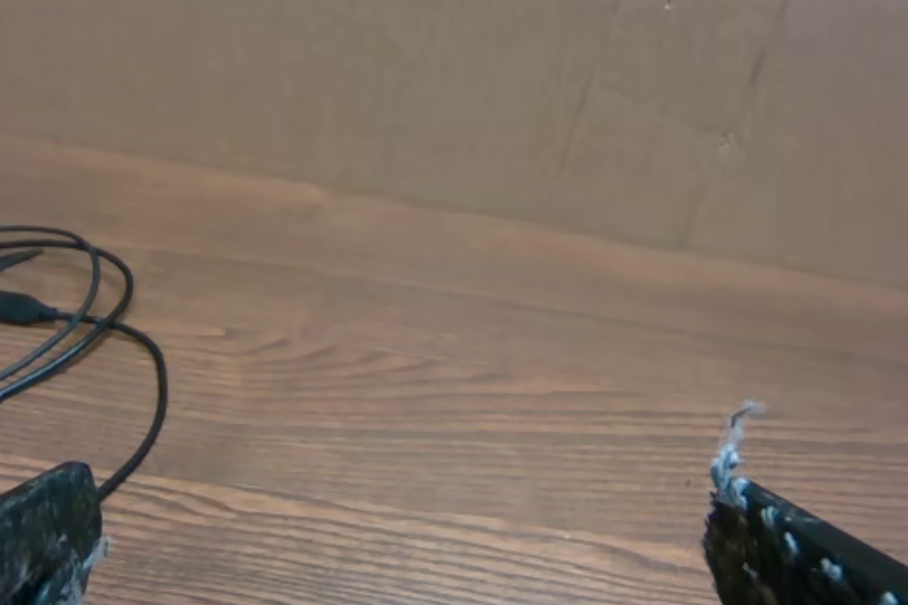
The separation between the fingertips and the small connector located at (x=14, y=309) measures 35.3 cm.
